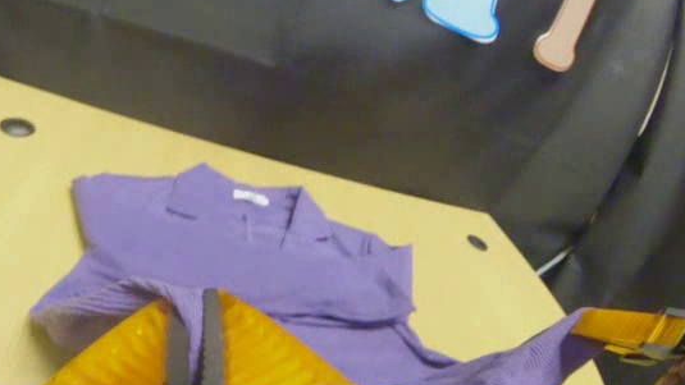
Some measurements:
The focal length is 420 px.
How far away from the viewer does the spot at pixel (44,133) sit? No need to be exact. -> 499 mm
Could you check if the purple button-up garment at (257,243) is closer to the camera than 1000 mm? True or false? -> True
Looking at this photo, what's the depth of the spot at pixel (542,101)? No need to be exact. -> 867 mm
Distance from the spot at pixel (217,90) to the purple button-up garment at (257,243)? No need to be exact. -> 339 mm
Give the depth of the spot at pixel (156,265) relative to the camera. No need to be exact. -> 391 mm
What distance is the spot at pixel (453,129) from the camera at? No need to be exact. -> 851 mm
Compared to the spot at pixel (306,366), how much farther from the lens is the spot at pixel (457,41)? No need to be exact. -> 611 mm
